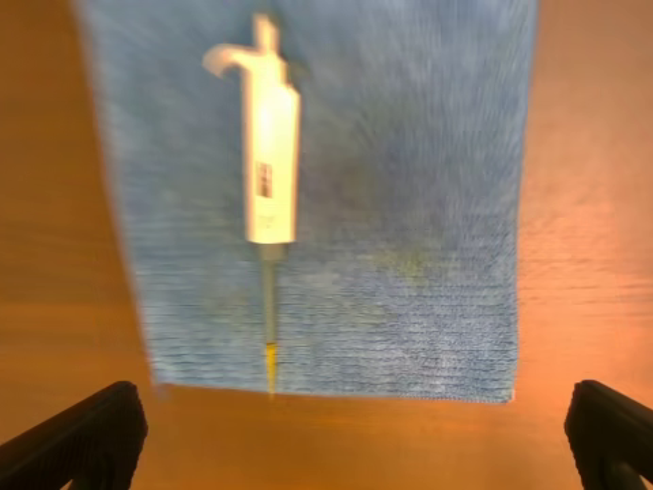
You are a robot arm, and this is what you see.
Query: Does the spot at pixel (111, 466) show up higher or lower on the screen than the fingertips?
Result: Lower.
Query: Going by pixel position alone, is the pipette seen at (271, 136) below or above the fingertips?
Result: Above.
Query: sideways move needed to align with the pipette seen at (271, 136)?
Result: Left by 5.3 cm.
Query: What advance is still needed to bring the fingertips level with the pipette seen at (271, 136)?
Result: Approx. 17.9 cm.
